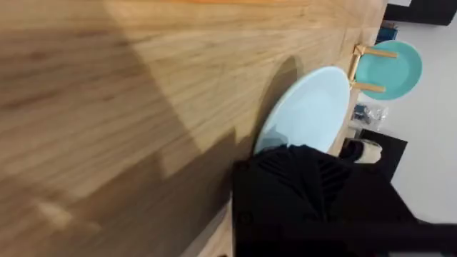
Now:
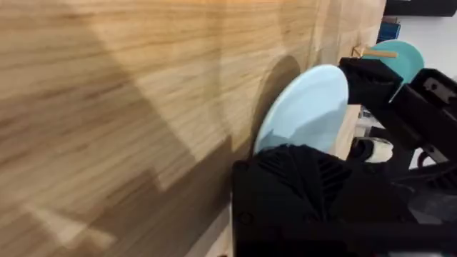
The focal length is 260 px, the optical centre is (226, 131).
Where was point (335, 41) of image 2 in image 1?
[341, 35]
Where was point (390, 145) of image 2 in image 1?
[380, 148]
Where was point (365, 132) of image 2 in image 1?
[355, 134]
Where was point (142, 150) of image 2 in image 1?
[162, 112]
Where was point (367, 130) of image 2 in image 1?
[357, 132]
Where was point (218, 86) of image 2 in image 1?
[236, 59]
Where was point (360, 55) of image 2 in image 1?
[362, 53]
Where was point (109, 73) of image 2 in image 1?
[140, 23]
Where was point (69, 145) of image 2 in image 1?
[97, 93]
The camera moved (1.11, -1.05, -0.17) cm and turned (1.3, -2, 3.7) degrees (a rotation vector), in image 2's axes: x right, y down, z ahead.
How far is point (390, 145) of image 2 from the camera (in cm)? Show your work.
Same point in image 1: (380, 148)
Lens distortion: small
With the camera's turn undone = (380, 148) rotated by (-1.3, 2, -3.7) degrees = (394, 144)
Disparity in x = 394 − 390 = 4 px, too small to triangulate
Depth by eye ≈ 159.3 cm
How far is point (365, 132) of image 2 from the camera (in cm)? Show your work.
Same point in image 1: (355, 134)
Lens distortion: small
With the camera's turn undone = (355, 134) rotated by (-1.3, 2, -3.7) degrees = (367, 131)
Disparity in x = 367 − 365 = 2 px, too small to triangulate
Depth by eye ≈ 224.7 cm
